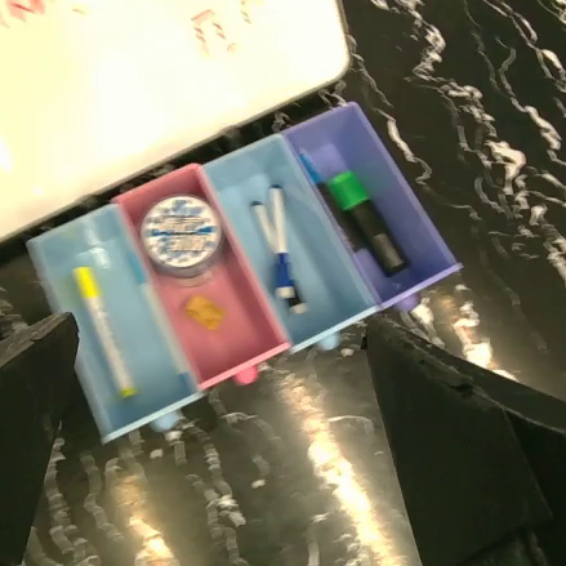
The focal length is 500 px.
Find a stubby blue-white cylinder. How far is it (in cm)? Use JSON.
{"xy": [179, 234], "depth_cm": 39.9}
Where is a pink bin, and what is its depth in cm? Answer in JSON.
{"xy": [234, 334], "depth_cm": 44.7}
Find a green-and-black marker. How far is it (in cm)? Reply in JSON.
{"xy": [366, 221], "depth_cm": 46.3}
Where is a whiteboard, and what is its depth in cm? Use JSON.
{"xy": [72, 63], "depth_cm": 41.0}
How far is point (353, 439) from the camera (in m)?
0.434
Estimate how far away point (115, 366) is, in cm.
43.0
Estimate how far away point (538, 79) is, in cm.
52.4
